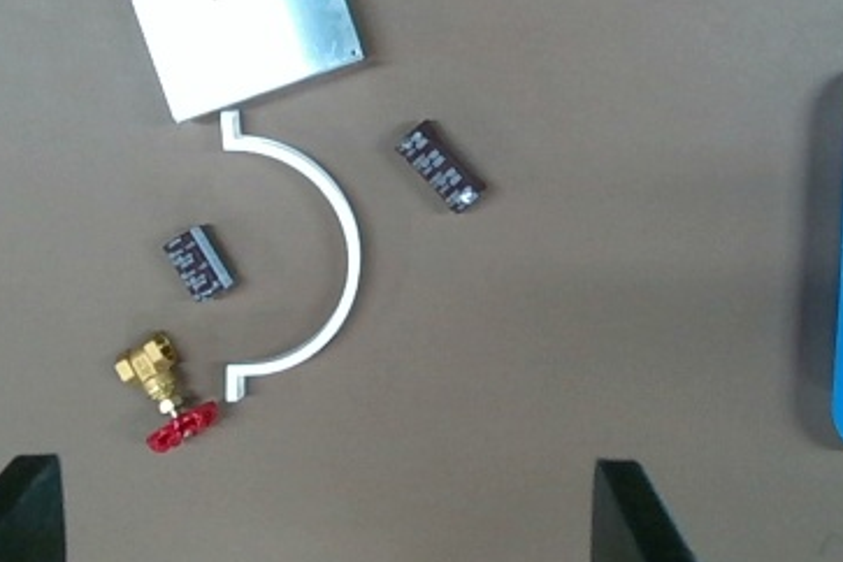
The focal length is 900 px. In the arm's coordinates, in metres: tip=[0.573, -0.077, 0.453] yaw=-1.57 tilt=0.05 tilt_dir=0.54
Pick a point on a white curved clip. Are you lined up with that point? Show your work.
White curved clip: at (233, 140)
Going straight down, the gripper lands at: (387, 227)
Gap right in the picture ≈ -0.099 m
Gap up in the picture ≈ 0.063 m
Picture right, in the arm's axes = (cos(yaw), sin(yaw)) = (cos(-1.57), sin(-1.57)) = (0.001, -1.000)
Picture up, in the arm's axes = (-sin(yaw), cos(yaw)) = (1.000, 0.001)
Move = gap right × picture right + gap up × picture up = -0.099 × (0.001, -1.000) + 0.063 × (1.000, 0.001) = (0.063, 0.099) m
New position = tip + move = (0.573, -0.077) + (0.063, 0.099) = (0.636, 0.022) m
Distance to move = √(0.063² + 0.099²) = 0.117 m
Lined up (within 0.02 m)? 0.117 ≥ 0.02, so no
